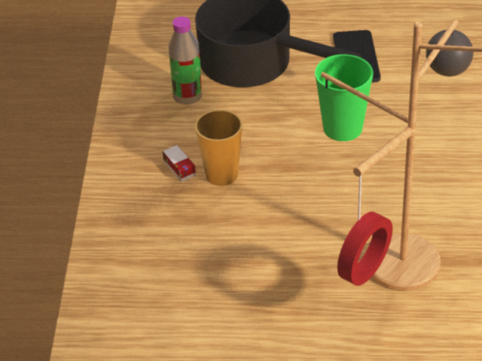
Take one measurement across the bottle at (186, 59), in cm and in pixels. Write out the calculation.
Real span ≈ 5.2 cm
Edges: (169, 61), (199, 59)
Span in the image = √((199 − 169)² + (61 − 59)²) = 30 px
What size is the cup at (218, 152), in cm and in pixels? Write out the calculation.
Real span ≈ 12.5 cm
Edges: (218, 110), (218, 185)
Span in the image = 185 − 110 = 75 px
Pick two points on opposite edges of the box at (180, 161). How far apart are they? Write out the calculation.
Real span ≈ 3.5 cm
Edges: (171, 170), (187, 156)
Span in the image = √((187 − 171)² + (170 − 156)²) = 21 px
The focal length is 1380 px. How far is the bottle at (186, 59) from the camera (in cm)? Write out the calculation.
Distance = focal length × real span ÷ span in the image = 1380 × 5.2 ÷ 30 = 239.2 cm
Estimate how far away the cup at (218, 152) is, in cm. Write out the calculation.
Distance = focal length × real span ÷ span in the image = 1380 × 12.5 ÷ 75 = 230.0 cm
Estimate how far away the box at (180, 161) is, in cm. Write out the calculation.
Distance = focal length × real span ÷ span in the image = 1380 × 3.5 ÷ 21 = 230.0 cm
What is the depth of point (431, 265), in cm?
211.2
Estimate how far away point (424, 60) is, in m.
2.498
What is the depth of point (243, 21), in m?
2.561
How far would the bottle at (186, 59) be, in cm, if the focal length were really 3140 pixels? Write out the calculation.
Distance = focal length × real span ÷ span in the image = 3140 × 5.2 ÷ 30 = 544.3 cm
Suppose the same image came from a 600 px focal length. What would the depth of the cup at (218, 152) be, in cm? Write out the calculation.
Distance = focal length × real span ÷ span in the image = 600 × 12.5 ÷ 75 = 100.0 cm
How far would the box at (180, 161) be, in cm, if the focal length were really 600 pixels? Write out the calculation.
Distance = focal length × real span ÷ span in the image = 600 × 3.5 ÷ 21 = 100.0 cm
